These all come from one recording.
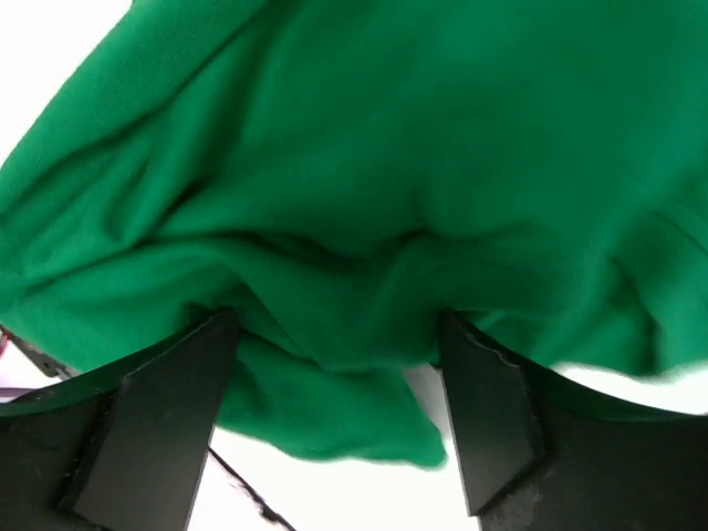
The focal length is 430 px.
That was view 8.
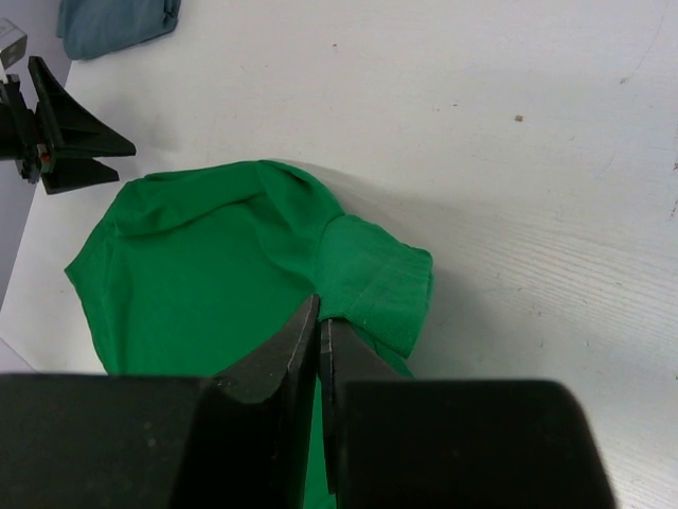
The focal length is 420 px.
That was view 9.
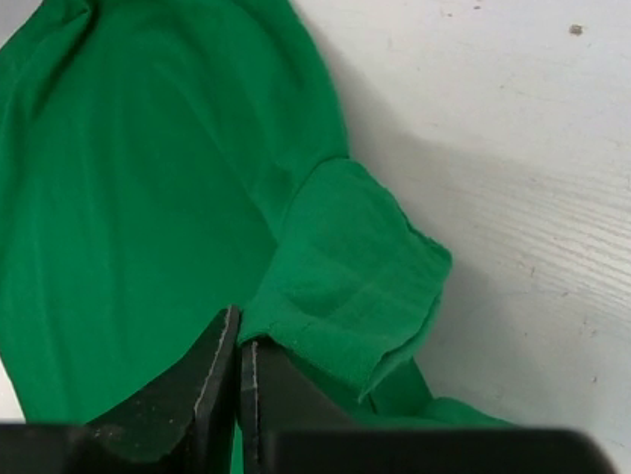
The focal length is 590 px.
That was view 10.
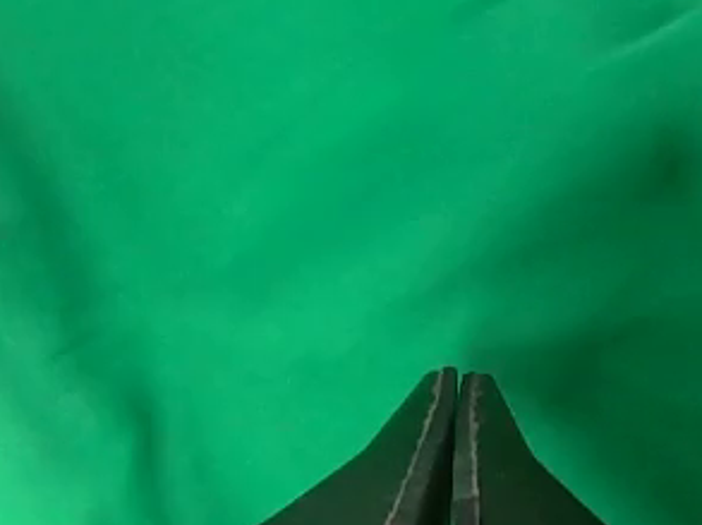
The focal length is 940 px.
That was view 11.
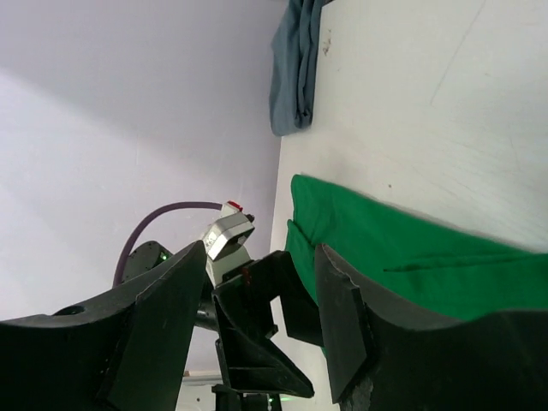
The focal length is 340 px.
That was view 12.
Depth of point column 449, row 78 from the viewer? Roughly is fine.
Depth: 0.20 m.
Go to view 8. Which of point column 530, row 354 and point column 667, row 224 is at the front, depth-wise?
Point column 667, row 224 is nearer.
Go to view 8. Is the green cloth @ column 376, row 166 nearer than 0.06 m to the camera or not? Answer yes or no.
no
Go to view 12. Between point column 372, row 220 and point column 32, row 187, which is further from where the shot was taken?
Point column 32, row 187.
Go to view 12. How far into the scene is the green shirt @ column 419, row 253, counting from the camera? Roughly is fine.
0.22 m or so.
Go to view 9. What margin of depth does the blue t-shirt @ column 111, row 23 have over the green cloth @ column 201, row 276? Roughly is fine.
It's 0.10 m farther away.
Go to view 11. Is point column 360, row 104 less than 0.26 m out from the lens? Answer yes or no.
yes
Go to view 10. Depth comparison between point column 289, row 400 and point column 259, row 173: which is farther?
I'd go with point column 259, row 173.
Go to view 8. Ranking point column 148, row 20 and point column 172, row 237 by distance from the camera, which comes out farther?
Point column 172, row 237 lies farther out.
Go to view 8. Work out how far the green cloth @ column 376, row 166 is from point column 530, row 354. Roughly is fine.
They're about 0.08 m apart.
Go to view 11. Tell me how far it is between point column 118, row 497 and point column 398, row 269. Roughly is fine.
Approximately 0.14 m.
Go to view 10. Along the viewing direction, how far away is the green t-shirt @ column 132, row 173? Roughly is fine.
Depth: 0.45 m.
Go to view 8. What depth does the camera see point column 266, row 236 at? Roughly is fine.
It's about 0.14 m away.
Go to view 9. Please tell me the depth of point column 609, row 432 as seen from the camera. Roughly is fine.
About 0.28 m from the camera.
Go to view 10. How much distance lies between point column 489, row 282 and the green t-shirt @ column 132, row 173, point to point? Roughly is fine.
My estimate is 0.27 m.
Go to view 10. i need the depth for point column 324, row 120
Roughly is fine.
The depth is 0.36 m.
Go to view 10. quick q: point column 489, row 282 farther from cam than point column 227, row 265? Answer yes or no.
no
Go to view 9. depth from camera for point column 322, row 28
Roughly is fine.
Point column 322, row 28 sits about 0.44 m away.
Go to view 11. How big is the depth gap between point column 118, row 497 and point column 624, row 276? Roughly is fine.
About 0.14 m.
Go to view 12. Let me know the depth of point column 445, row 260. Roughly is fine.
Point column 445, row 260 sits about 0.19 m away.
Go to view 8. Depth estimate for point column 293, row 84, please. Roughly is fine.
0.12 m from the camera.
